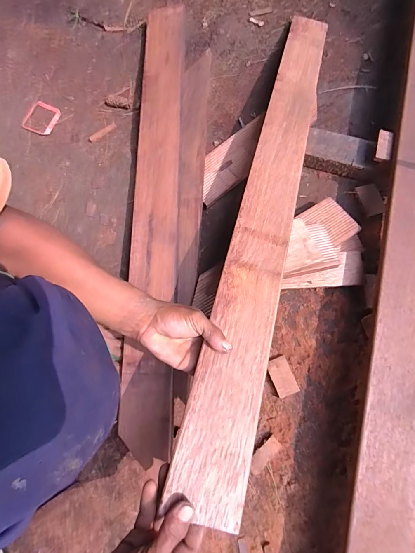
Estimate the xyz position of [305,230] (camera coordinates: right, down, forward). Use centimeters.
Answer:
(16.8, -8.0, 53.9)

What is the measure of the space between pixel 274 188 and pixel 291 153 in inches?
3.49

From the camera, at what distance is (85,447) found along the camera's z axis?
17.7cm

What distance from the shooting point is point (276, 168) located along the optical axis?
0.543 m

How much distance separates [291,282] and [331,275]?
7.9 centimetres

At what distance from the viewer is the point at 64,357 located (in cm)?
17.2

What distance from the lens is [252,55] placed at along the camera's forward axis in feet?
2.442

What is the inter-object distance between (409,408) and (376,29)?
0.851 meters

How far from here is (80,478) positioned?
1.681ft

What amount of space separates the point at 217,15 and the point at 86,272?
74.7 centimetres

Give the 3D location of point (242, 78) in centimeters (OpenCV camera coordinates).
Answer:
(8.2, -45.7, 72.5)

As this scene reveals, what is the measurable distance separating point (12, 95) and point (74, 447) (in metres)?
0.853

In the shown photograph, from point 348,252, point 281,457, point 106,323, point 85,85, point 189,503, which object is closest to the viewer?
point 189,503

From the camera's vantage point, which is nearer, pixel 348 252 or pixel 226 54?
pixel 348 252

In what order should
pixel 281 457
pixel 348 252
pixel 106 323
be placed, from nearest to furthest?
pixel 106 323 → pixel 281 457 → pixel 348 252

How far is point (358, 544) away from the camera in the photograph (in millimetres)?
420

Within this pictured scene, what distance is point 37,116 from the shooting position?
70.2cm

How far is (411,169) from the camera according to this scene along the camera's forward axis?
566 millimetres

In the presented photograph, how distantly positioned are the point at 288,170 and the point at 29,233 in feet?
1.356

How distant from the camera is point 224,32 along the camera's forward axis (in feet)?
2.408

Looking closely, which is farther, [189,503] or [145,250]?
[145,250]

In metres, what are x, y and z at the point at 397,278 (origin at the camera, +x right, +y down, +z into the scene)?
(0.311, 0.003, 0.513)

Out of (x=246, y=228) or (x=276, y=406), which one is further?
(x=276, y=406)
